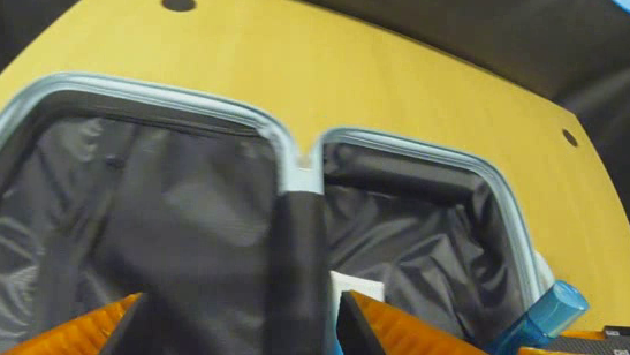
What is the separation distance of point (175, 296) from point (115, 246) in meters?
0.054

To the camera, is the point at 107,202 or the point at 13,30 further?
the point at 13,30

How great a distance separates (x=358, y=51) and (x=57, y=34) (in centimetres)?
44.7

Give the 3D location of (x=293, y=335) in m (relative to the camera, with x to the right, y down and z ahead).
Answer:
(-0.009, 0.103, 0.194)

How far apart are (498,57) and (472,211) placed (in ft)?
1.598

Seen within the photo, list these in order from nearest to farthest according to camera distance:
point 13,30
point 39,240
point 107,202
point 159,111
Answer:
point 39,240
point 107,202
point 159,111
point 13,30

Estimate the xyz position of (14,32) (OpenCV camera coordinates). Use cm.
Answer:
(-60.4, -33.4, 51.1)

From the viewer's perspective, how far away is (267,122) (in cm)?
29.0

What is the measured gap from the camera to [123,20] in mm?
404

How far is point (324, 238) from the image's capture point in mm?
244

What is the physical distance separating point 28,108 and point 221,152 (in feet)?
0.520

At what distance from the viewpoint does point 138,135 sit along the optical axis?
0.263 meters

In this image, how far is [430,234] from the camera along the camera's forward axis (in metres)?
0.362

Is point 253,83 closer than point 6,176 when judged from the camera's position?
No

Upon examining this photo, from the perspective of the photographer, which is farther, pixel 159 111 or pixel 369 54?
pixel 369 54

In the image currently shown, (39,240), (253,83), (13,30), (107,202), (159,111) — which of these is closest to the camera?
(39,240)

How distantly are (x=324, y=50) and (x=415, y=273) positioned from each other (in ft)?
1.247

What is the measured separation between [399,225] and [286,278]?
167 millimetres

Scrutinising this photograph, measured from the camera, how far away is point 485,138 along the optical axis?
21.52 inches

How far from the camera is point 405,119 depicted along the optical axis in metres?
0.491

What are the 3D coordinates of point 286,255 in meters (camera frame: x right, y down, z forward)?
(-0.017, 0.056, 0.227)

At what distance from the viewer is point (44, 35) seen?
33.2 cm

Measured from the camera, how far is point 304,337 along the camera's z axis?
7.61 inches
